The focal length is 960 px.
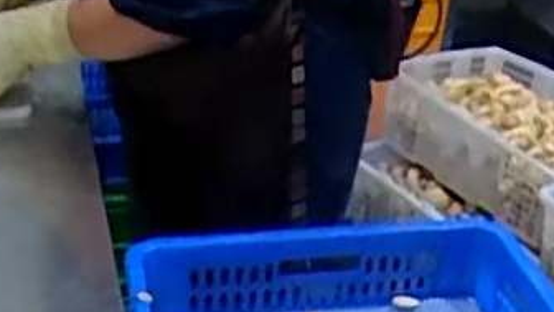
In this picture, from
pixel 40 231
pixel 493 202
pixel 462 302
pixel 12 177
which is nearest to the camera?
pixel 40 231

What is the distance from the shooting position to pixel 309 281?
1.005 m

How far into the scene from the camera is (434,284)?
1.036 meters

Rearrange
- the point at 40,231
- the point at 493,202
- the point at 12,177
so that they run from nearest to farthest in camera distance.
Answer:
the point at 40,231 → the point at 12,177 → the point at 493,202

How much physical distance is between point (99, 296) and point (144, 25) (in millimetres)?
278

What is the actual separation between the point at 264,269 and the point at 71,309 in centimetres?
27.6

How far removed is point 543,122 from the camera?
1733 millimetres

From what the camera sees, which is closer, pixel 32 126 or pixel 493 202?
pixel 32 126

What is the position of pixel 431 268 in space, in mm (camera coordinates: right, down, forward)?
(166, 121, 1029)

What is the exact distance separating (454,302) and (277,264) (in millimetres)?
203

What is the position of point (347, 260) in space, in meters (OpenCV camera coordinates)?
(0.074, 0.109, 1.009)

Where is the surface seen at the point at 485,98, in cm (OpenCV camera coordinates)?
(39.0, -10.8, 177.4)

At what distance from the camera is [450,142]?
65.47 inches

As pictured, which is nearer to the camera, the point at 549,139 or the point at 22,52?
the point at 22,52

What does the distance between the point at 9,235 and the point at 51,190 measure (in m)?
0.086

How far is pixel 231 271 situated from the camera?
97.8 cm

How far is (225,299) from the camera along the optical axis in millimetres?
992

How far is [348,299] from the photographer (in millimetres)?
1029

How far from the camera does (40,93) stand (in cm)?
109.6

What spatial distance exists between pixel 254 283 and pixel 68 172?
0.725 feet

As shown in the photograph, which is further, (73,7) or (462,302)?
(462,302)

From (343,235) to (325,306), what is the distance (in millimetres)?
83

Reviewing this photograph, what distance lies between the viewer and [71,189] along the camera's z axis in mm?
928
